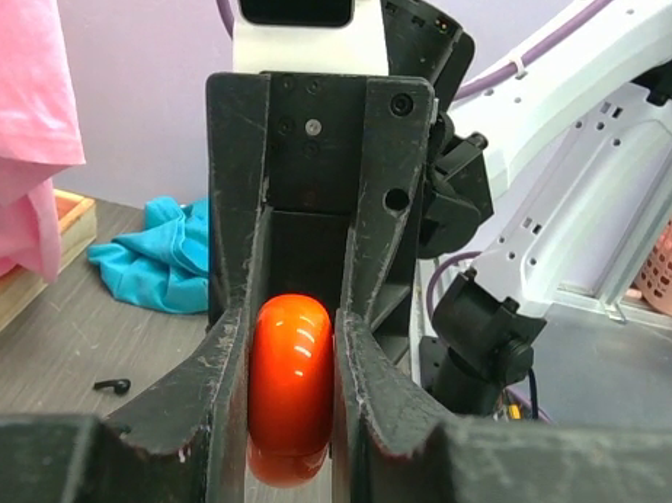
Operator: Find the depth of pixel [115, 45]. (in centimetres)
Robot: 71.5 cm
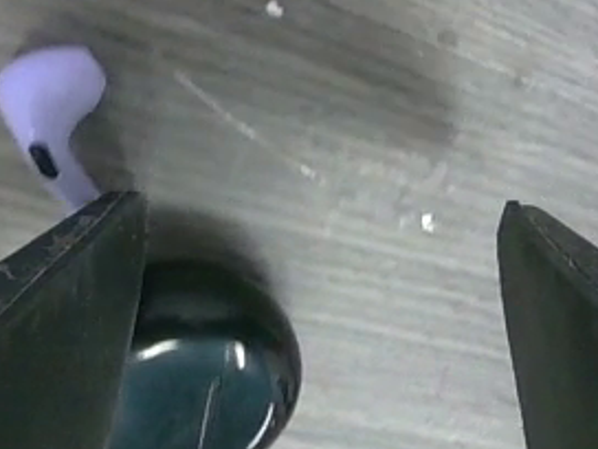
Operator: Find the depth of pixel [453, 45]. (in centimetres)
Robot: 15.0 cm
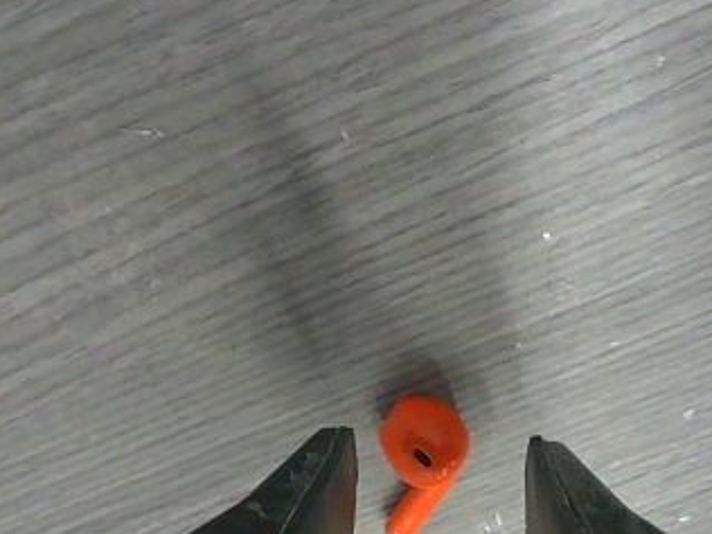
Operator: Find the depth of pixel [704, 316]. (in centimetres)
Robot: 15.4 cm
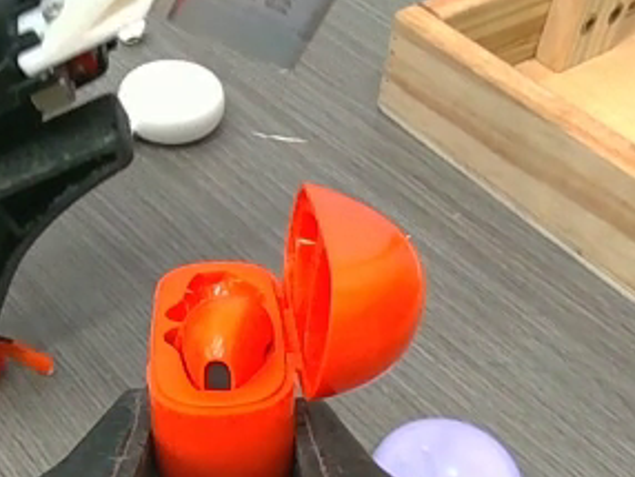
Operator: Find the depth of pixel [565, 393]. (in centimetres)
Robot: 32.1 cm
